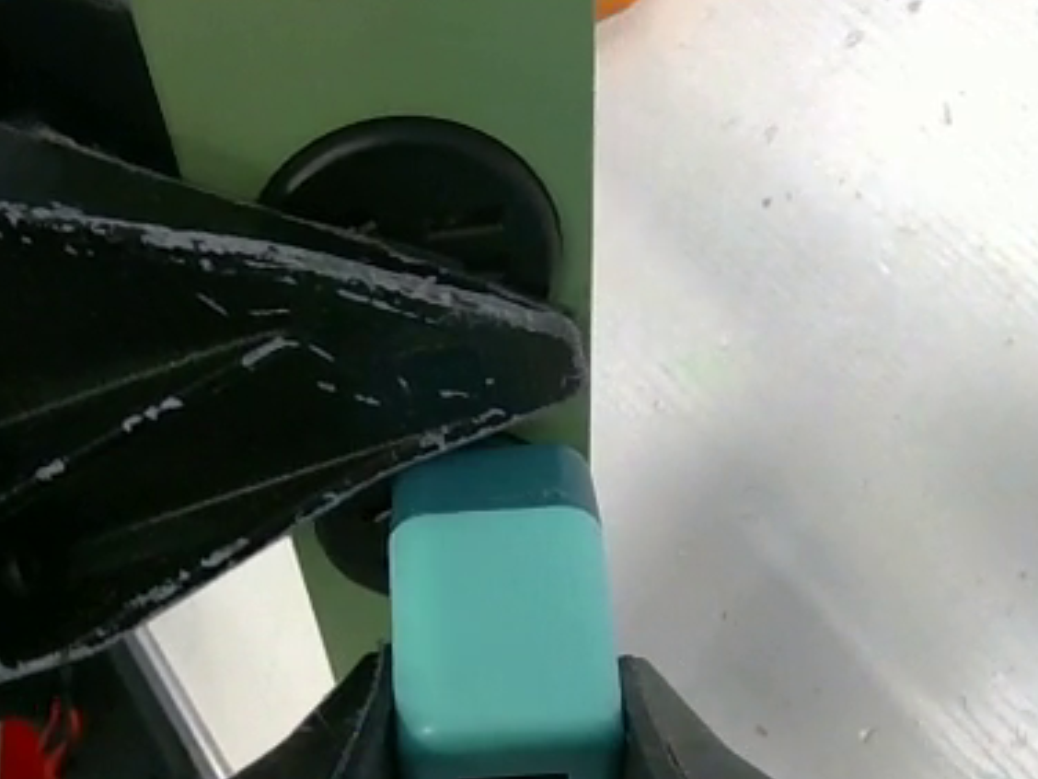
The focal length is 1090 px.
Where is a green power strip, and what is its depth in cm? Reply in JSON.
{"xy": [310, 1], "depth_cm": 10.2}
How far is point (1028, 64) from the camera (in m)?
0.26
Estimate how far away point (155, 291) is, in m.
0.11
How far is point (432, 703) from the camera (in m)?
0.12
